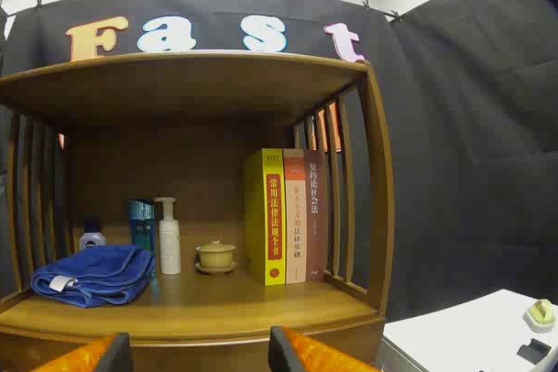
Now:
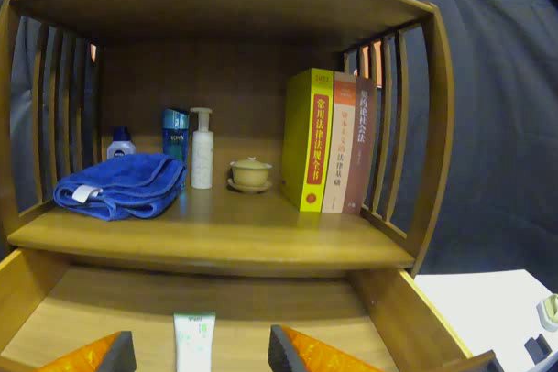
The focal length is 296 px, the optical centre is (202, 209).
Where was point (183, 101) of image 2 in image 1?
[147, 188]
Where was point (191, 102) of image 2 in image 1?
[155, 189]
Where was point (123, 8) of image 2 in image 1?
[87, 100]
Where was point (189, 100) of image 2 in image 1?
[153, 186]
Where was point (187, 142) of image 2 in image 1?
[154, 231]
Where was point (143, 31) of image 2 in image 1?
[106, 120]
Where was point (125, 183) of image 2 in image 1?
[98, 274]
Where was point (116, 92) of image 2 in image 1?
[84, 180]
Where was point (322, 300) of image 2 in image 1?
hidden
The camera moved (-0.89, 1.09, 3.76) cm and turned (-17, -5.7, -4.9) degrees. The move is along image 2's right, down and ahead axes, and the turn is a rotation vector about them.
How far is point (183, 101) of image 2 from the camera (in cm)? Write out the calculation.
Same point in image 1: (147, 188)
Lens distortion: too large to triangulate
Estimated depth: about 64.4 cm
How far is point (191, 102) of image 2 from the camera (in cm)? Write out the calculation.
Same point in image 1: (155, 189)
Lens distortion: too large to triangulate
Estimated depth: about 64.3 cm
